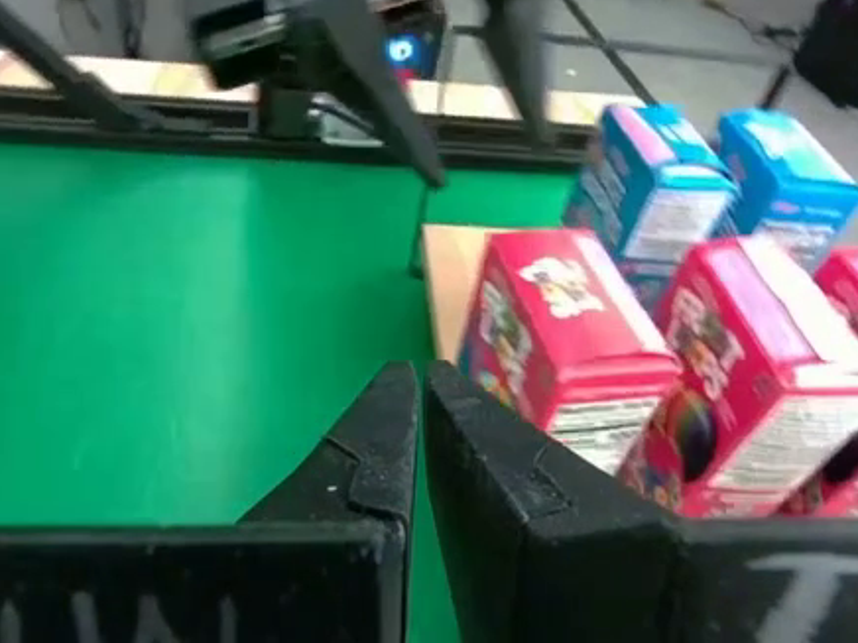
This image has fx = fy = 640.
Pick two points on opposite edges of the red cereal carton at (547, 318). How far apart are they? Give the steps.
Actual size ≈ 7.7 cm
Edges: (481, 273), (662, 396)
Apparent size = √((662 - 481)² + (396 - 273)²) = 219 px
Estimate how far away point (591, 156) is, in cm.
34.9
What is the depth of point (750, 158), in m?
0.316
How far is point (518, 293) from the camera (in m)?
0.219
